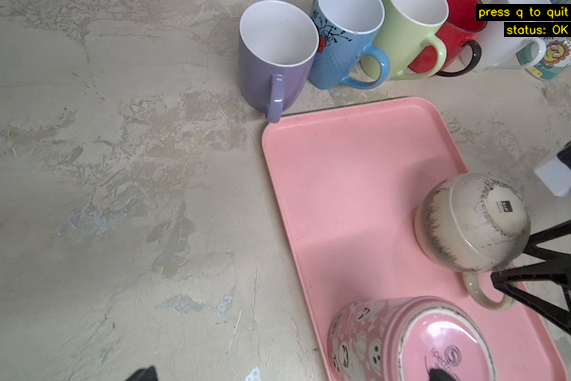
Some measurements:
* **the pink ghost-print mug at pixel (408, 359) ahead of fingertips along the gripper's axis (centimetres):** 6
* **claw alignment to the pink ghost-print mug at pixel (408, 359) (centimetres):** 8 to the right, 9 down
